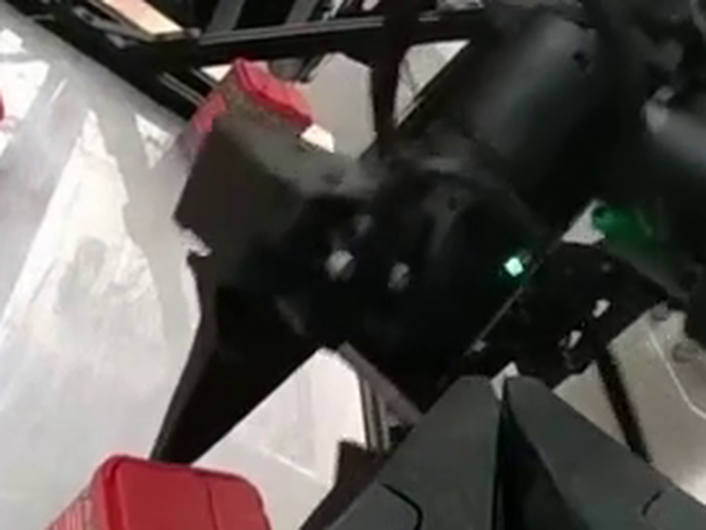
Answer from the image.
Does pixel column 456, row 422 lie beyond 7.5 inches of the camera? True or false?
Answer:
False.
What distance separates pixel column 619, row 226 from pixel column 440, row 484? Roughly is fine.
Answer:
distance from pixel column 619, row 226 to pixel column 440, row 484 is roughly 7 inches
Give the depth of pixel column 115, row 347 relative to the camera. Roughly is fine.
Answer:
Pixel column 115, row 347 lies at roughly 18 inches from the camera.
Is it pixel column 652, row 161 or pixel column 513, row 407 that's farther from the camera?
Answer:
Of the pair pixel column 652, row 161 and pixel column 513, row 407, the one farther out is pixel column 652, row 161.
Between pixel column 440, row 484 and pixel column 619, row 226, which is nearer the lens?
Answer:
Of pixel column 619, row 226 and pixel column 440, row 484, the lower depth value goes to pixel column 440, row 484.
